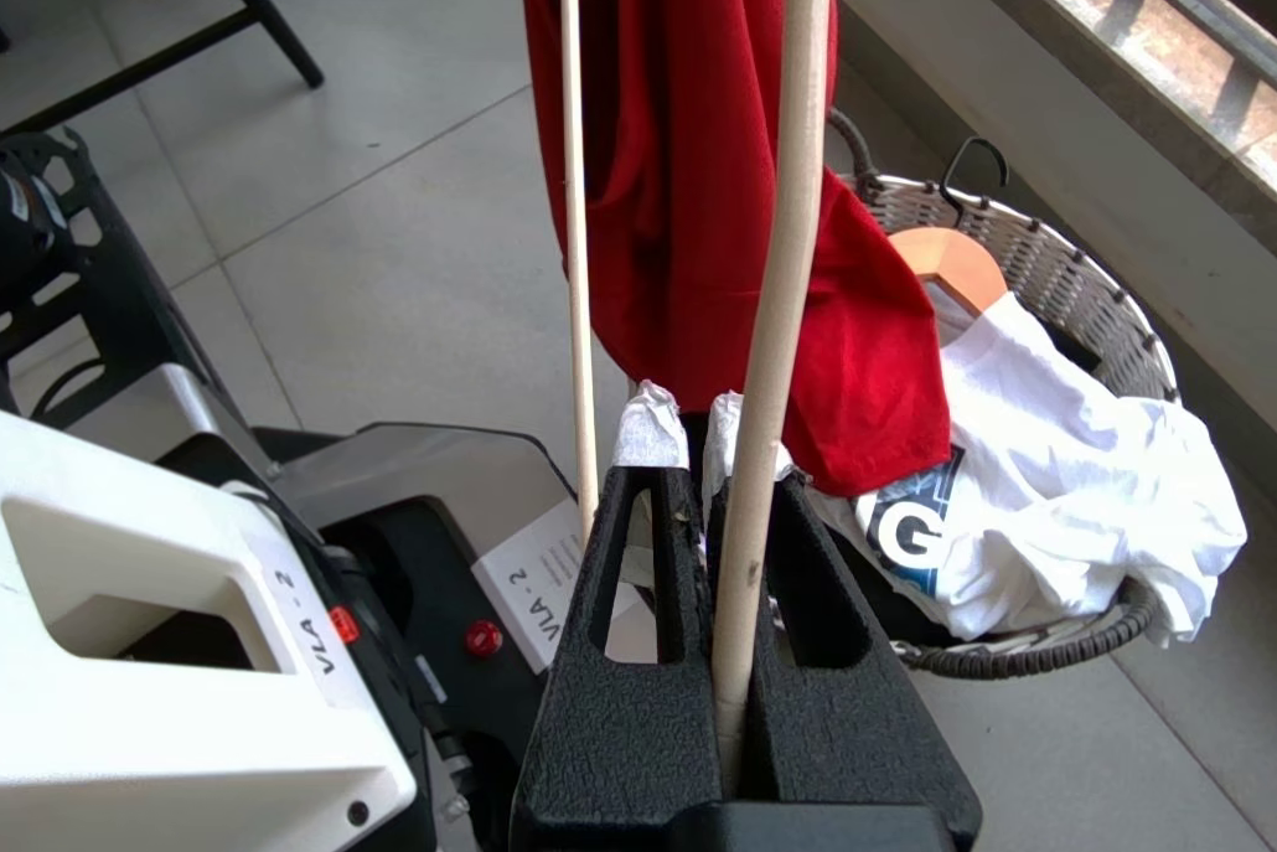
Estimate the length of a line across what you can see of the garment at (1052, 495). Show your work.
Physical size: about 18.6 cm
Edge pixels: (959, 637), (1118, 397)
Size in pixels = sqrt((1118 - 959)^2 + (637 - 397)^2) = 288 px
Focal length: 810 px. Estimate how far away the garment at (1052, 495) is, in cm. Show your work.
Distance from the camera = focal length * physical size / size in pixels = 810 * 18.6 / 288 = 52.3 cm
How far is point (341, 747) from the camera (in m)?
0.348
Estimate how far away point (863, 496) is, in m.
0.513
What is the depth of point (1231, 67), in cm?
66.6
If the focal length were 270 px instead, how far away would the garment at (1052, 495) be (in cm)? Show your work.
Distance from the camera = focal length * physical size / size in pixels = 270 * 18.6 / 288 = 17.4 cm
